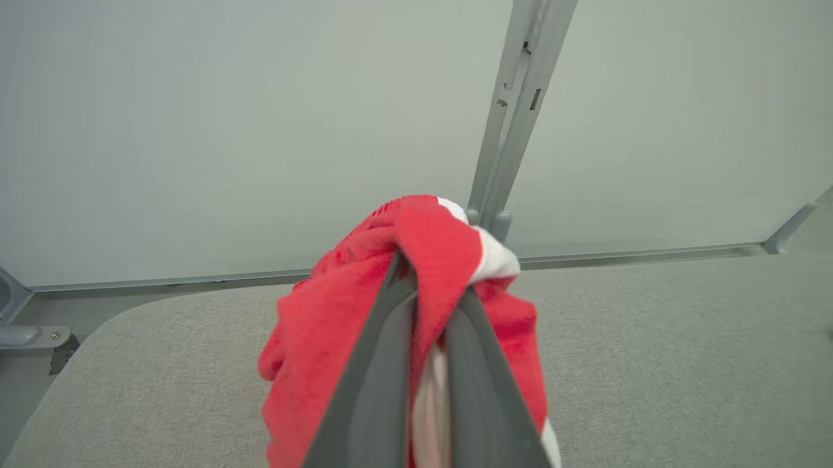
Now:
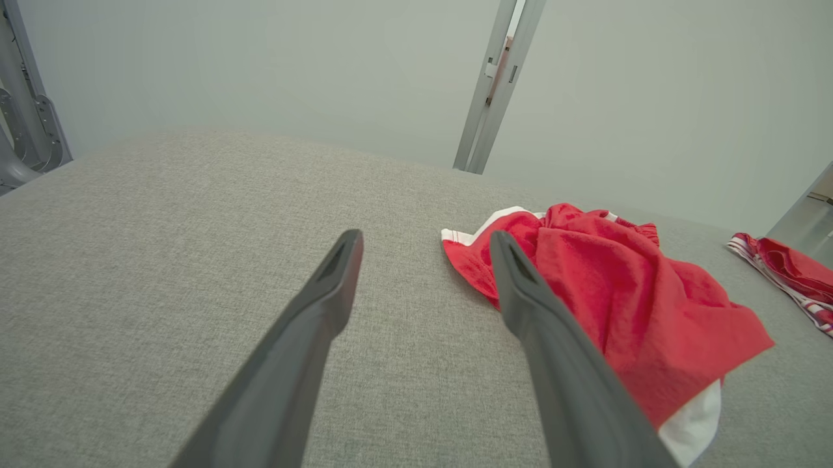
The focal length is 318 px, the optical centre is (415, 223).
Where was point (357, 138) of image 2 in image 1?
[348, 203]
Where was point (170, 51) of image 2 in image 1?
[80, 156]
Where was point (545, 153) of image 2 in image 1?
[578, 177]
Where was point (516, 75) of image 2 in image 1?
[541, 99]
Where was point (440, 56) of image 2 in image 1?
[438, 93]
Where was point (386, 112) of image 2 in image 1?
[378, 170]
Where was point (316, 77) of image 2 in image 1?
[280, 149]
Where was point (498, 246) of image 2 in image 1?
moved
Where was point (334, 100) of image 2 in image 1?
[309, 169]
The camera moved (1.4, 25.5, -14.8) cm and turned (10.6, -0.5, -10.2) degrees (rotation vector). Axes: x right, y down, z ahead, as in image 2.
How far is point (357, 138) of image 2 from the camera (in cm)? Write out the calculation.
Same point in image 1: (348, 203)
Lens distortion: small
Without the rotation = (348, 203) rotated by (-10.6, 0.5, 10.2) degrees = (350, 250)
Disparity in y = 250 - 138 = 112 px
Pixels from centre = 250 - 223 = 27 px
Depth = (focal length · move down - pixels from centre · move ahead) / disparity = (318 · 25.5 - 27 · (-14.8)) / 112 = (8109 - (-399.6)) / 112 = 8508.6 / 112 = 76.0 cm
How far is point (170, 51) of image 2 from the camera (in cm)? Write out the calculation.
Same point in image 1: (80, 156)
Lens distortion: too large to triangulate
Depth ≈ 64.3 cm
